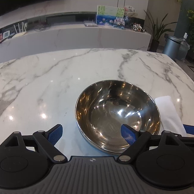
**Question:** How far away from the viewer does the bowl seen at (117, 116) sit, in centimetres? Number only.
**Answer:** 18.2

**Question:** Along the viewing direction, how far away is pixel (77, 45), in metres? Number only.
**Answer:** 1.266

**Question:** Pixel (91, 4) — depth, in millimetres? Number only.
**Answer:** 1084

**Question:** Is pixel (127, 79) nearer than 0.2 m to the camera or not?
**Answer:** no

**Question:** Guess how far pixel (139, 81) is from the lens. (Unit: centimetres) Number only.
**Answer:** 32.3

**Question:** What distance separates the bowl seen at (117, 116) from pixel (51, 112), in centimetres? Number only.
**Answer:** 13.8

